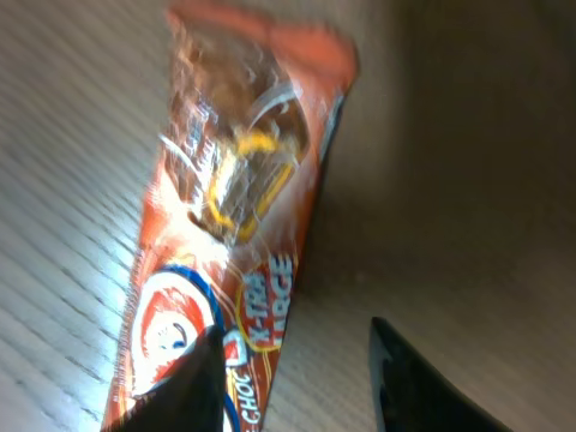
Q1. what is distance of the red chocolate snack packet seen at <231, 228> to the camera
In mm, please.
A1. 96 millimeters

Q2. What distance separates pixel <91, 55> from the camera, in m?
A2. 0.109 meters

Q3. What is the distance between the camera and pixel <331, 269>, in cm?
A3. 11.8 centimeters

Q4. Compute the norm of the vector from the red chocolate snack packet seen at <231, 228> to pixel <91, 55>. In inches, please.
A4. 2.5 inches

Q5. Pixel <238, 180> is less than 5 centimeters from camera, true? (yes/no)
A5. no

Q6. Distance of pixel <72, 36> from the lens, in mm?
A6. 108 millimeters

